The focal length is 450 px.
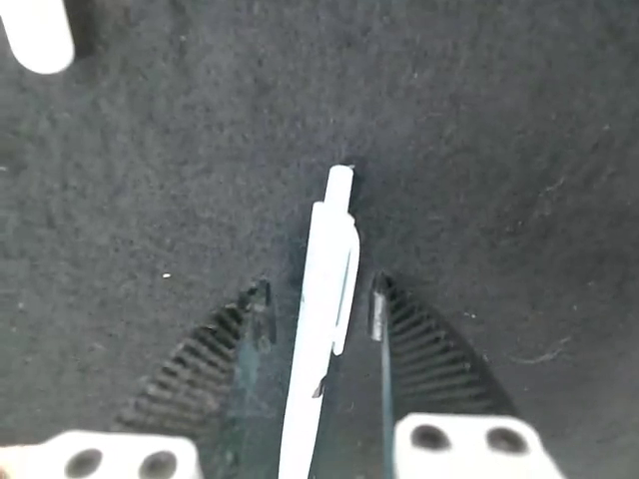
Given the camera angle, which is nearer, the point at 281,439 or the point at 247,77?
the point at 247,77

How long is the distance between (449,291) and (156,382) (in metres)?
0.083

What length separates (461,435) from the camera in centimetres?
7.7

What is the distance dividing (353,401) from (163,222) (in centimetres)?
8.8

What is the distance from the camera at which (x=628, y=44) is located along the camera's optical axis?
0.099m

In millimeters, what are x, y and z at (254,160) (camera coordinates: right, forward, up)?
(-15, 115, 19)

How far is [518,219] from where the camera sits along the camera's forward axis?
120mm

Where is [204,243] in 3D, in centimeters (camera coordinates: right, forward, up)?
(-3.1, 12.7, -0.3)

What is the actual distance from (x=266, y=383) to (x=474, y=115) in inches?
4.09

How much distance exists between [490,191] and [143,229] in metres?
0.093

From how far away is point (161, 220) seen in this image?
124 millimetres

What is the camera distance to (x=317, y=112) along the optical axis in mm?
109

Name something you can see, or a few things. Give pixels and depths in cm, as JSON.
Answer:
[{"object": "white pen", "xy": [324, 289], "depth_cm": 12.6}]

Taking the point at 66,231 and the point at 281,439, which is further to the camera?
the point at 281,439

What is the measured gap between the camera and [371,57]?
10.3cm

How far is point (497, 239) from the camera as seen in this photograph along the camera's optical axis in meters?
0.123

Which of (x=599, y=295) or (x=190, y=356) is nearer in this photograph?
(x=190, y=356)

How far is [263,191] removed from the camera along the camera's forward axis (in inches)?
4.68
